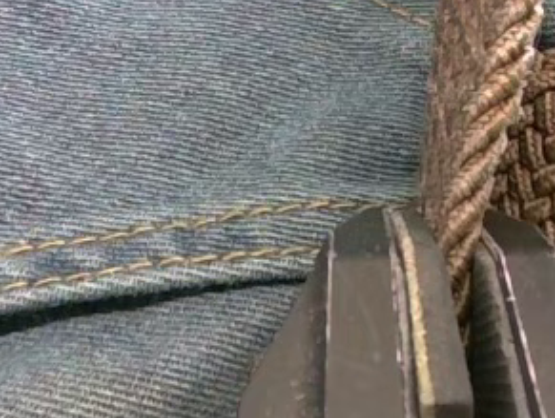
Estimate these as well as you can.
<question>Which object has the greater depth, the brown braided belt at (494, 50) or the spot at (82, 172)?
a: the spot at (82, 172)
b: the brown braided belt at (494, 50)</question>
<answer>a</answer>
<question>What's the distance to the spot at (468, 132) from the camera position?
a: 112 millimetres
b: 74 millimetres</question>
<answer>b</answer>
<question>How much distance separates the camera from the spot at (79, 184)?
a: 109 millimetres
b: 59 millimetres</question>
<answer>a</answer>
